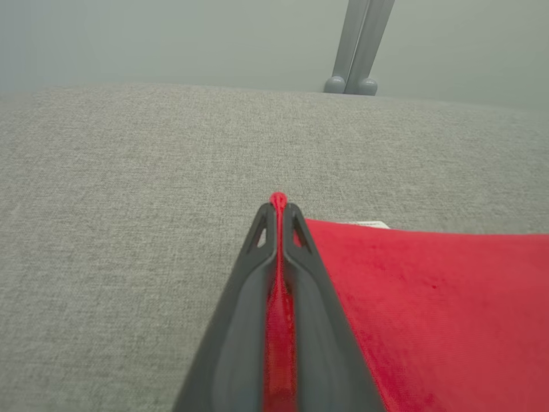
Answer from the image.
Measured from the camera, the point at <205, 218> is 14 cm away.
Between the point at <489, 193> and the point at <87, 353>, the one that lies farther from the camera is the point at <489, 193>.
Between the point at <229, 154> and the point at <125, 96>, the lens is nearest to the point at <229, 154>.
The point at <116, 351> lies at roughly 10 cm from the camera.
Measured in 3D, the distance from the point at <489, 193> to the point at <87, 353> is 22 cm.
